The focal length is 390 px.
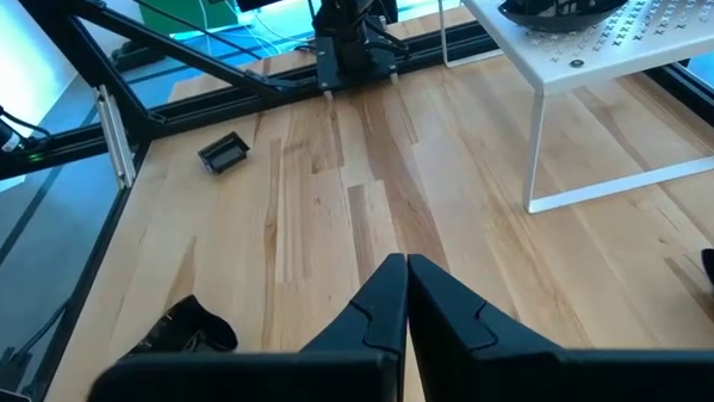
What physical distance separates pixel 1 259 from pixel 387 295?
0.661 meters

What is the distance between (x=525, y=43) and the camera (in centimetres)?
31.1

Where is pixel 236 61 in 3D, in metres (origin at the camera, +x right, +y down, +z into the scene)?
(-0.237, -0.276, 0.771)

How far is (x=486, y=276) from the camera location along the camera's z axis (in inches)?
13.83

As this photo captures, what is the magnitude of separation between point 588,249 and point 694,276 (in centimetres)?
8.0

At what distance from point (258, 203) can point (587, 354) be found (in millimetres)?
478

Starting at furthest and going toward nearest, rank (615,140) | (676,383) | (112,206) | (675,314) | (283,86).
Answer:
(283,86) > (112,206) > (615,140) > (675,314) > (676,383)

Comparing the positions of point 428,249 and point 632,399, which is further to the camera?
point 428,249

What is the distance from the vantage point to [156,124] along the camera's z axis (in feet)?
2.077

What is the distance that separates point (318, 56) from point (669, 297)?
572 millimetres

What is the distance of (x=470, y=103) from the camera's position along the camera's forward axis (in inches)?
20.64

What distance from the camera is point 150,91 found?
0.756 m

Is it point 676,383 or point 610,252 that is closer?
point 676,383

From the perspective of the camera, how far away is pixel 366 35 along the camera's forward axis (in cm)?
59.1

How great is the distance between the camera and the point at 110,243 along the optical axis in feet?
1.650

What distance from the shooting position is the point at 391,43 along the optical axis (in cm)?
61.5

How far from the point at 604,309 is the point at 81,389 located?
0.478 metres

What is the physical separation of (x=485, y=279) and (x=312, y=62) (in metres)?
0.506

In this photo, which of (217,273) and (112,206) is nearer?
(217,273)

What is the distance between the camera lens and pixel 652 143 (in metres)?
0.403

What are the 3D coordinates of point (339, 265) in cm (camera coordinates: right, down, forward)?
(-1.8, 6.6, 39.9)

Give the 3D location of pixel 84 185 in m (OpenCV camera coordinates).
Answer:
(-0.419, -0.024, 0.605)

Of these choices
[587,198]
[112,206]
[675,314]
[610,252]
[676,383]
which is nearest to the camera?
[676,383]
